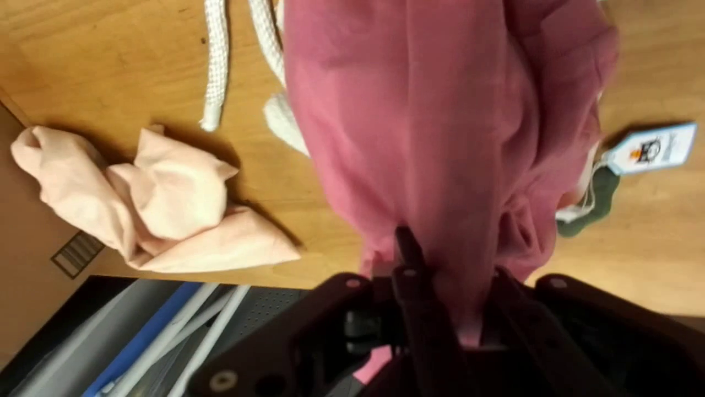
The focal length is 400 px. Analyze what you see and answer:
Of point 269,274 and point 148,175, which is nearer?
point 148,175

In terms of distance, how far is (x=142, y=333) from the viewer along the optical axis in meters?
1.248

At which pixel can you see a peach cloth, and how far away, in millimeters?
[176, 204], 391 millimeters

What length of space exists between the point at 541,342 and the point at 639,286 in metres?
0.357

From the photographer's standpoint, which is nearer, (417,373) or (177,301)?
(417,373)

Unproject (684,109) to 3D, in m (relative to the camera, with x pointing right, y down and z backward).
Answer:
(0.207, -0.057, -0.253)

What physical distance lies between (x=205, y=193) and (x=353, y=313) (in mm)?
311

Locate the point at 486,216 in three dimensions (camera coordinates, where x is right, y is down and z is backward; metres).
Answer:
(0.042, 0.005, -0.127)

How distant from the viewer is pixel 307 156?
1.211 feet

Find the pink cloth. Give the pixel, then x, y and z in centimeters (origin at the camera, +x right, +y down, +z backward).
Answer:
[441,137], at (2.8, -2.0, -12.7)

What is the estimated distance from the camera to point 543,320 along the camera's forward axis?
97 mm

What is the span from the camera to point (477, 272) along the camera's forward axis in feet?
0.424

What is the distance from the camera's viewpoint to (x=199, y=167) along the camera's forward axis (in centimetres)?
37.1

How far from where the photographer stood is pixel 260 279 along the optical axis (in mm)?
538

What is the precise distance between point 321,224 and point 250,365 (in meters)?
0.342

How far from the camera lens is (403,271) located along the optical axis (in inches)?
5.09

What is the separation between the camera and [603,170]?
0.292 m

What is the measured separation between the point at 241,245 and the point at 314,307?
0.329 meters

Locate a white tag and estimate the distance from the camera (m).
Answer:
(652, 148), 0.271 m

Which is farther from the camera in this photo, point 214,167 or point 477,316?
point 214,167
